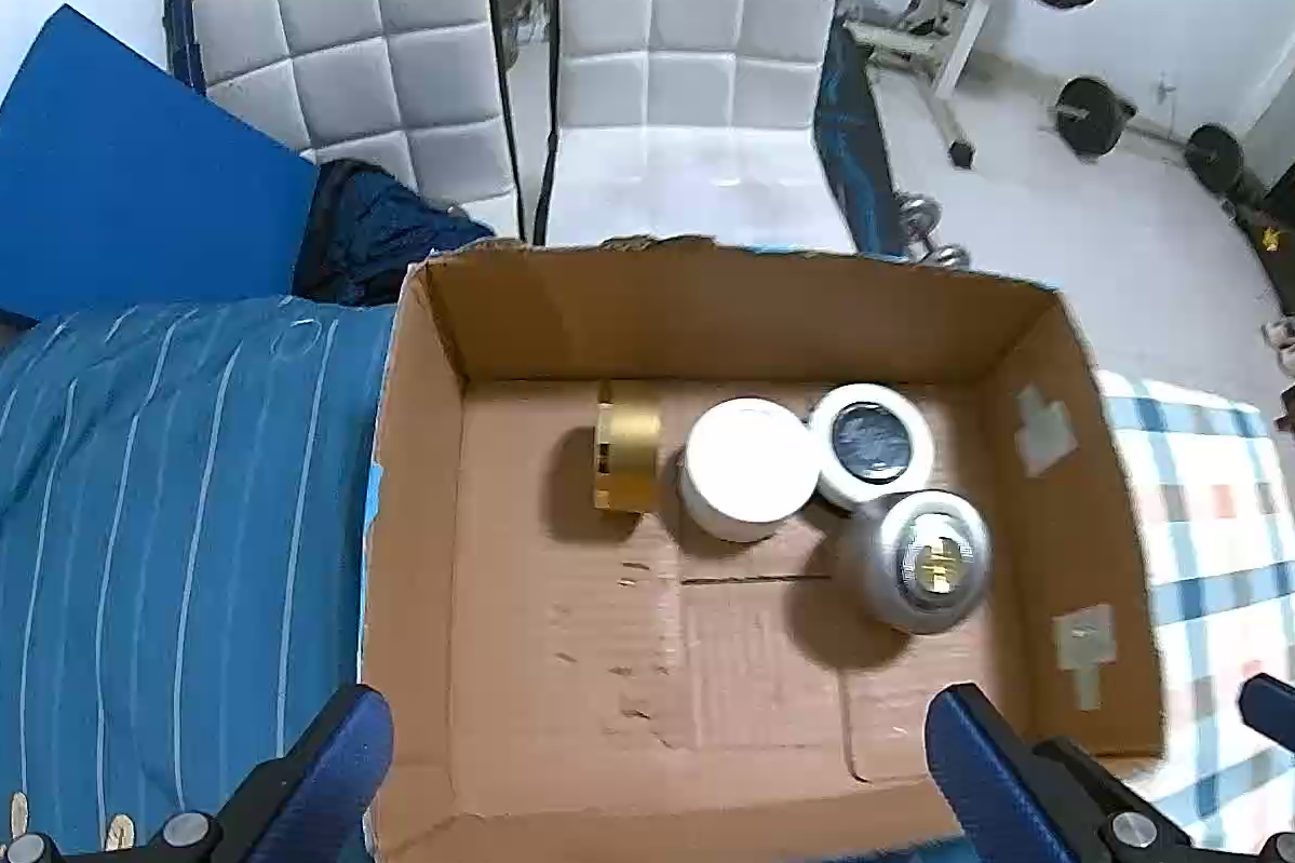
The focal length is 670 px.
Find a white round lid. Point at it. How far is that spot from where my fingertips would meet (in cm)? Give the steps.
Where the fingertips would meet: at (654, 667), depth ≈ 13.1 cm
White round lid: at (747, 448), depth ≈ 33.7 cm
Ahead = object depth - fingertip depth = 33.7 - 13.1 = 20.6 cm
Right of the fingertips ≈ 4.7 cm
Down from the fingertips ≈ -5.8 cm
Straight-line distance = sqrt(ahead^2 + right^2 + down^2) = sqrt(20.6^2 + 4.7^2 + (-5.8)^2) = 21.9 cm
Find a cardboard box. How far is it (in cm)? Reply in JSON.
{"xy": [616, 697], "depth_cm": 32.4}
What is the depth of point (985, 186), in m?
1.565
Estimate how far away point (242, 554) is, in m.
0.325
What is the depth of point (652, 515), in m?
0.359
